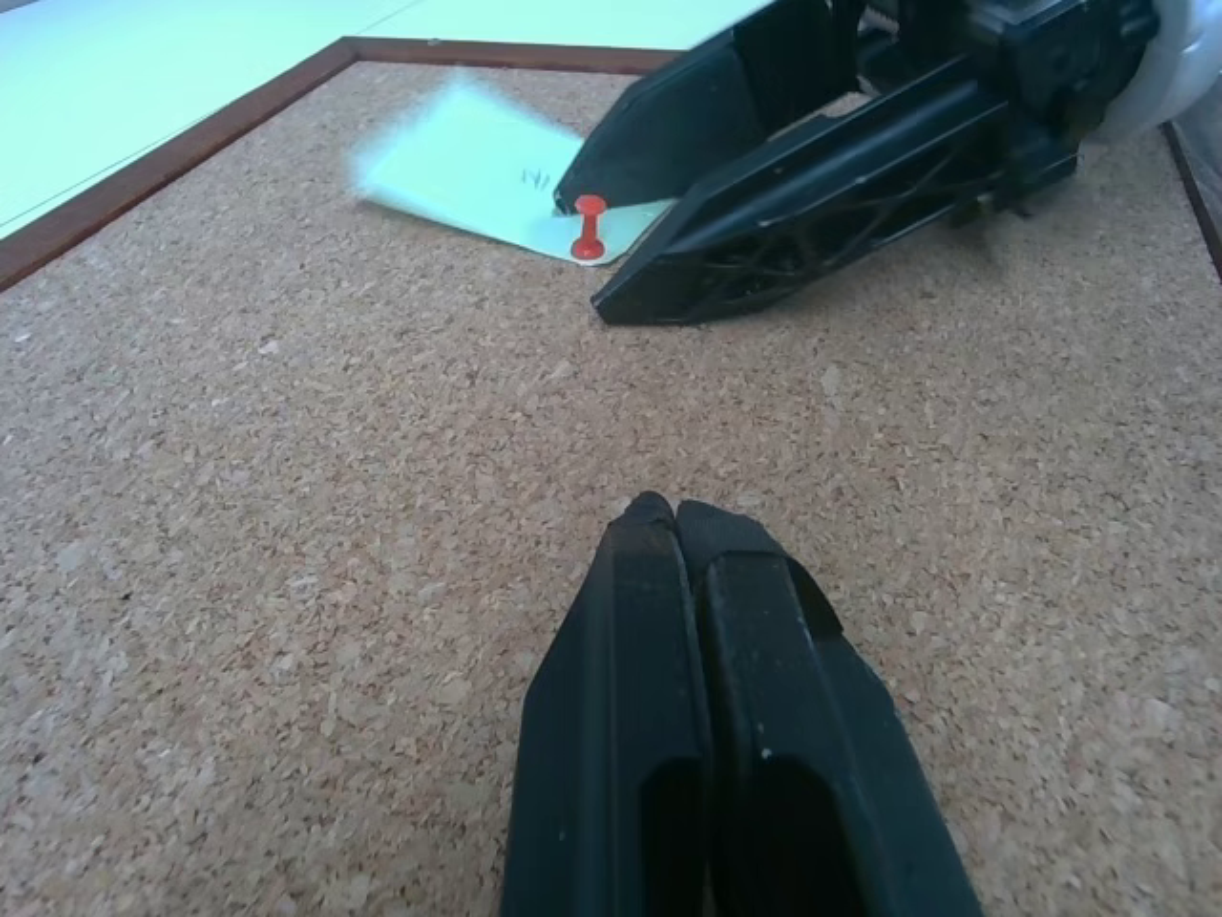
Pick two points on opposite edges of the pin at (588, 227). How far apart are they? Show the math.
Real size ≈ 1.4 cm
Opposite edges: (587, 261), (590, 196)
Apparent size = √((590 - 587)² + (261 - 196)²) = 65 px
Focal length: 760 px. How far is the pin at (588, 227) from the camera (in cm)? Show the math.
Depth = focal length · real size / apparent size = 760 · 1.4 / 65 = 16.4 cm
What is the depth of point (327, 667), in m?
0.100
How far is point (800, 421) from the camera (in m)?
0.127
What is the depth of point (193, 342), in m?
0.155
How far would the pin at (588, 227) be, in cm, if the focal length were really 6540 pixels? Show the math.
Depth = focal length · real size / apparent size = 6540 · 1.4 / 65 = 140.9 cm
